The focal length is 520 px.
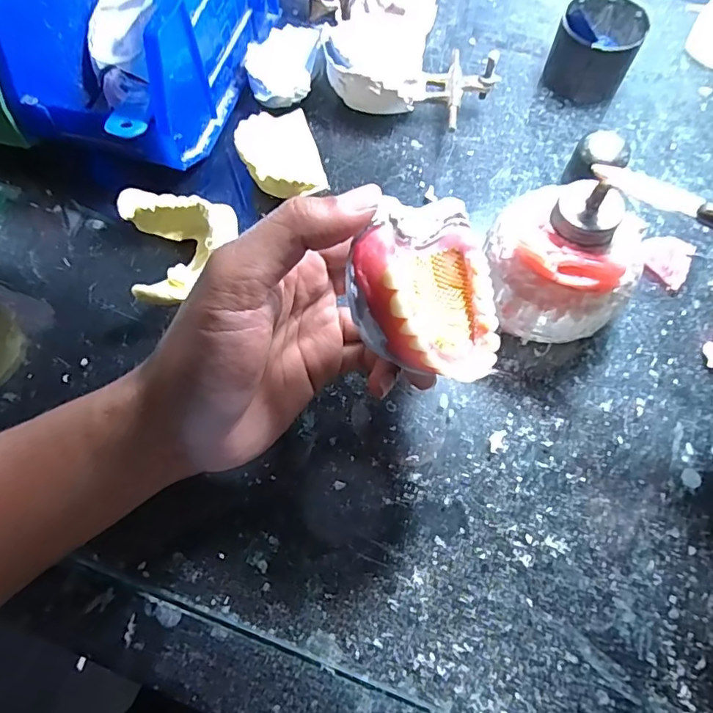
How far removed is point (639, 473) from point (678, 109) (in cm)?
25.0

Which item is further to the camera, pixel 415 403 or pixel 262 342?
pixel 415 403

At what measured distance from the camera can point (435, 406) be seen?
0.263m

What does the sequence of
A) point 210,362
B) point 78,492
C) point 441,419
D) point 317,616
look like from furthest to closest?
point 441,419 → point 317,616 → point 78,492 → point 210,362

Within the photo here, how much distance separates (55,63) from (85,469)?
0.249m

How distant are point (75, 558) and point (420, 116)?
0.318 meters

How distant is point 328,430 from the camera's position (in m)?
0.257

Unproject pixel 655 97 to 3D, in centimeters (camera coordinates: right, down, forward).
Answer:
(20.0, -17.3, 34.7)

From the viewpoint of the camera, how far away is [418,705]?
8.42 inches

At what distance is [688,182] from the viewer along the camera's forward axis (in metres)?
0.318

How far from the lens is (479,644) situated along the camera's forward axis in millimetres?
221

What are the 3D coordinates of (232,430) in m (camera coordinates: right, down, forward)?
(-0.047, 0.028, 0.195)

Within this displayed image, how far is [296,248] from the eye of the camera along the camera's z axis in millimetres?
171

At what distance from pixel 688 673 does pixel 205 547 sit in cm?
21.4

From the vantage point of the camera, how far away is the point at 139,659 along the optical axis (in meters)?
0.222

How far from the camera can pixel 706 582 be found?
0.230 meters

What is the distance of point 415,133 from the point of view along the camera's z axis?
333 mm

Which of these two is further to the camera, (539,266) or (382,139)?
(382,139)

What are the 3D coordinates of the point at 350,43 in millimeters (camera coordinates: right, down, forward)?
(-3, -187, 310)

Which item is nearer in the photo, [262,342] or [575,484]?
[262,342]

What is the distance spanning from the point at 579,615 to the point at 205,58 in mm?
347

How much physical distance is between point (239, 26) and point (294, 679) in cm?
36.5

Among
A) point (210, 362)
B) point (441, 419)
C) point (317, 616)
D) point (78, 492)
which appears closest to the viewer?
point (210, 362)
